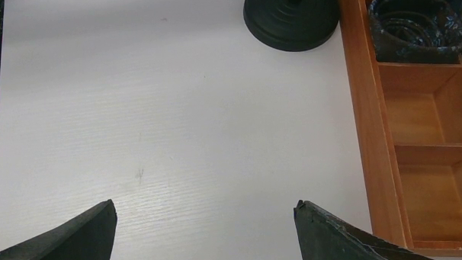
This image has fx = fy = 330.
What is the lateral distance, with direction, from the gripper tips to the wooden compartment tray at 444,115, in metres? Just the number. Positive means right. 0.242
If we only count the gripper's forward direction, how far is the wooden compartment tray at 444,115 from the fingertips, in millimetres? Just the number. 173
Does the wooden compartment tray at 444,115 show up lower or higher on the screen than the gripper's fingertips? higher
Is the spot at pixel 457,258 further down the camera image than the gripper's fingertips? yes
